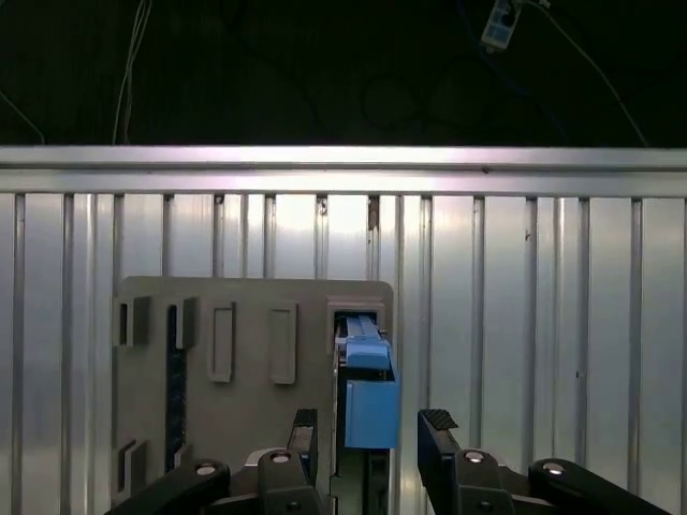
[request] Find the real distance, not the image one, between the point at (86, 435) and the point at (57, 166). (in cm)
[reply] Taking depth into account, the point at (86, 435) and the point at (57, 166) are 21 cm apart.
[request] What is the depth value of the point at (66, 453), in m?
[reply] The distance between the lens and the point at (66, 453) is 0.33 m.
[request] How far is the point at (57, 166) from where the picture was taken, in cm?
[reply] In camera coordinates, the point at (57, 166) has a depth of 33 cm.
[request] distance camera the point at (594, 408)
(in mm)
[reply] Along the camera's viewing axis, the point at (594, 408) is 319 mm out.
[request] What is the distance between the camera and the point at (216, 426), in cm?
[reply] From where the picture was taken, the point at (216, 426) is about 32 cm away.
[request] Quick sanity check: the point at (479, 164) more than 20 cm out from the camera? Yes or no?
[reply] Yes.
